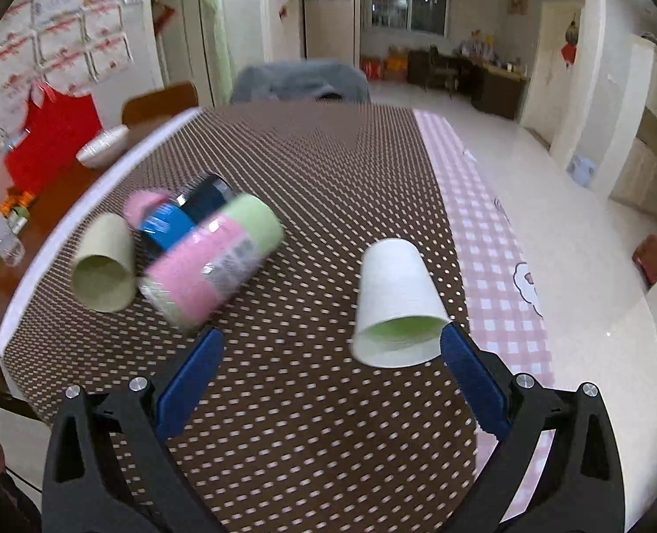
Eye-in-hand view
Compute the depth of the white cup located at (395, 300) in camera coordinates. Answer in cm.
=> 16.7 cm
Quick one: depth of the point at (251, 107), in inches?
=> 24.4 in
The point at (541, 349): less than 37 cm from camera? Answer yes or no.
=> yes
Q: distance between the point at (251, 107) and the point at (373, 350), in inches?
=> 27.2 in
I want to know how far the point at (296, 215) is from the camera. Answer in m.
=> 0.321 m
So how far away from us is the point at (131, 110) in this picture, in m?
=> 0.767 m
